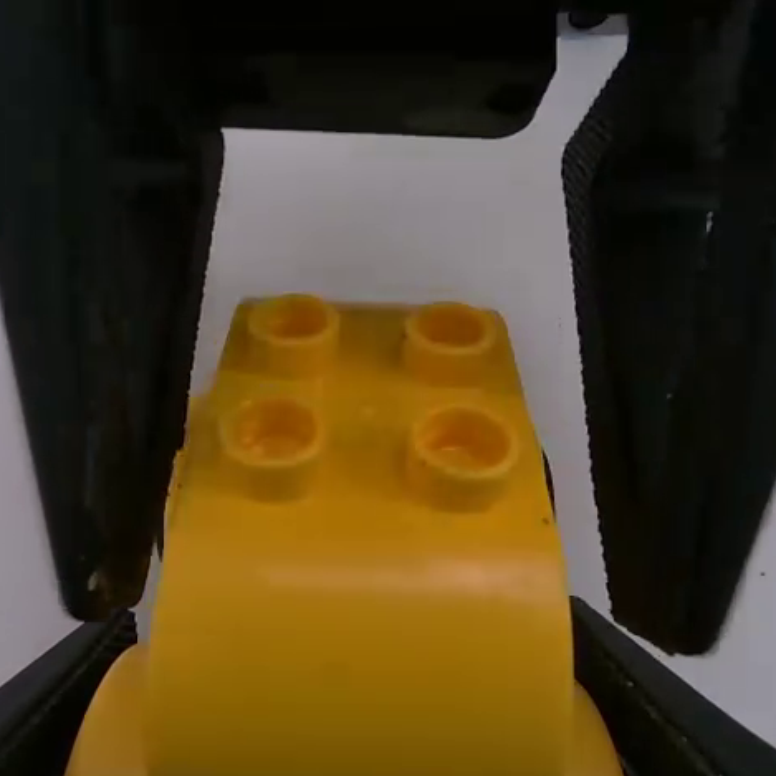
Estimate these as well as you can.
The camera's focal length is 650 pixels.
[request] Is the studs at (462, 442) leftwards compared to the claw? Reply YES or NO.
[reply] NO
